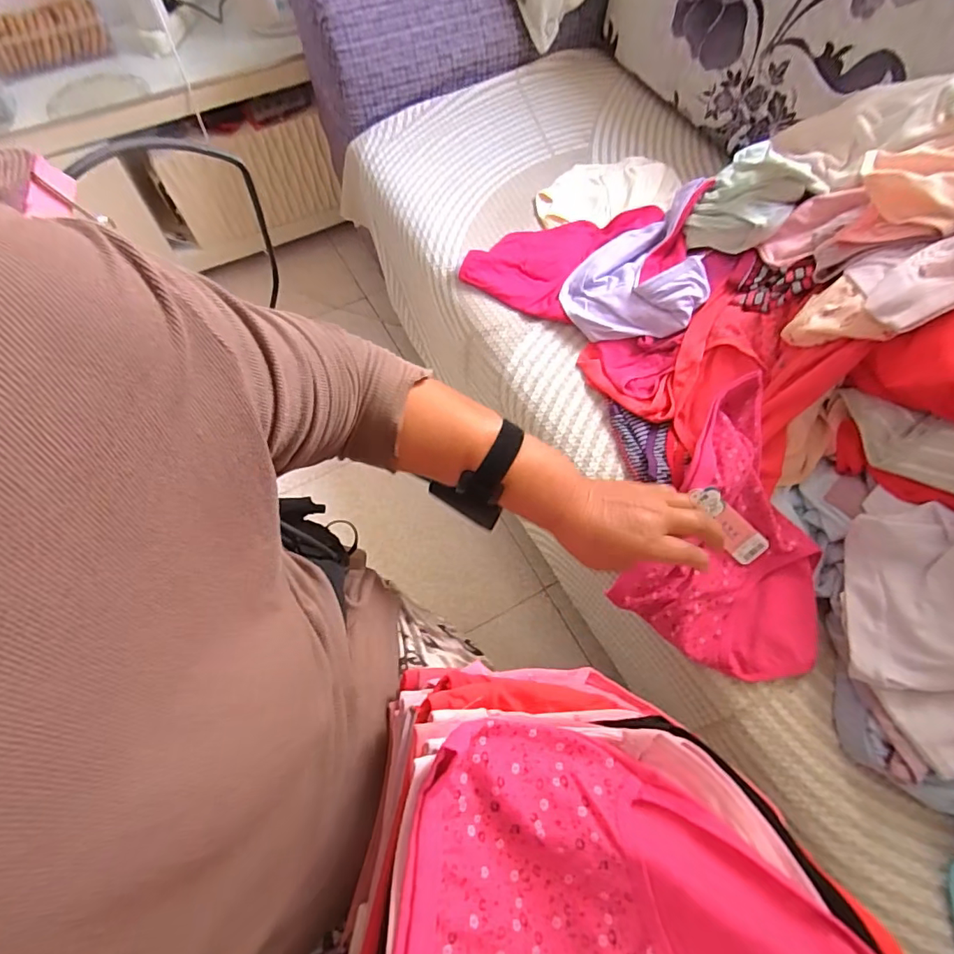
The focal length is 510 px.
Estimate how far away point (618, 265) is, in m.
0.600
